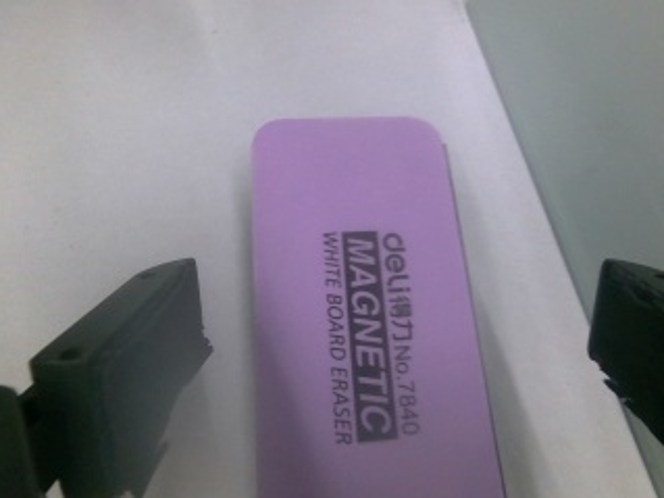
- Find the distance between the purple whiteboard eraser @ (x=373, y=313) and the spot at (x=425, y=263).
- About 18 millimeters
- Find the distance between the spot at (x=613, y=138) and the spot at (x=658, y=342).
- About 73 millimeters
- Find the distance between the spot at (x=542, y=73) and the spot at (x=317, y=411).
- About 124 millimeters
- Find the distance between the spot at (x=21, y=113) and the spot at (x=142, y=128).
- About 37 millimeters
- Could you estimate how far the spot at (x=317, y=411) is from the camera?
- About 93 millimeters
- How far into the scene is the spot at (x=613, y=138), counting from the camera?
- About 121 millimeters
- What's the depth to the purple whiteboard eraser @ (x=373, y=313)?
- About 100 millimeters
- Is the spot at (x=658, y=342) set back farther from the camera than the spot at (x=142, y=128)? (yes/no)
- No
